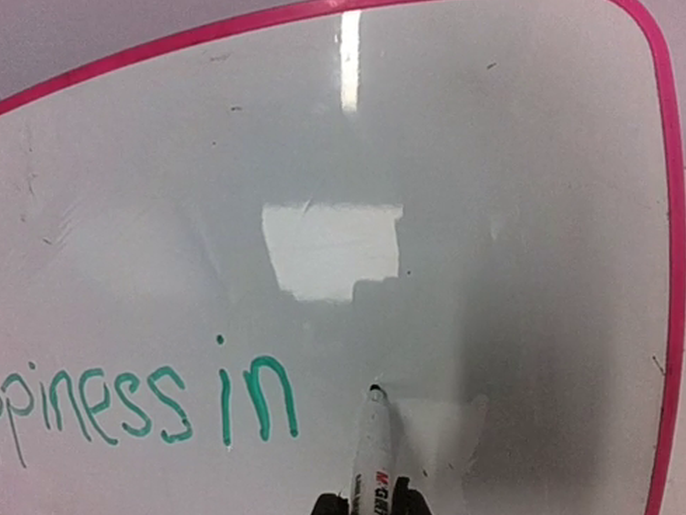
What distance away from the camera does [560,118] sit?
0.409 feet

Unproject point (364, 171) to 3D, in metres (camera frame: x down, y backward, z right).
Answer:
(-0.025, -0.138, 0.006)

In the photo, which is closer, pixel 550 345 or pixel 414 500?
pixel 414 500

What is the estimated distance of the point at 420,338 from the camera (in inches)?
5.64

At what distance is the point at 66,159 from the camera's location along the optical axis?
6.19 inches

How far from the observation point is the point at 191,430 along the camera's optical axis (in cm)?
16.5

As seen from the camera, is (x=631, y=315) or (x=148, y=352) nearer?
(x=631, y=315)

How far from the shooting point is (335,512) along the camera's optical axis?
80 mm

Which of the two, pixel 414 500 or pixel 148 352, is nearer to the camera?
pixel 414 500

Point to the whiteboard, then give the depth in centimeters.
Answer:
[490, 185], 13.2 centimeters

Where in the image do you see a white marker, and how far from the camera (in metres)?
(372, 473), 0.093 metres

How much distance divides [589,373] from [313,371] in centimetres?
8.8

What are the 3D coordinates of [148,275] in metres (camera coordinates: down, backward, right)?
(0.006, -0.157, -0.067)

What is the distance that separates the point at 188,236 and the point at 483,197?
9.3 cm

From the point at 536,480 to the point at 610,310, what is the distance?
63mm

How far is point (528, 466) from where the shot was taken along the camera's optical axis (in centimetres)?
14.2

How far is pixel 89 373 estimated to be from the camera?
17.0 centimetres

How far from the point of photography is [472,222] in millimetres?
135

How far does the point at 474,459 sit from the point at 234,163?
0.400 ft
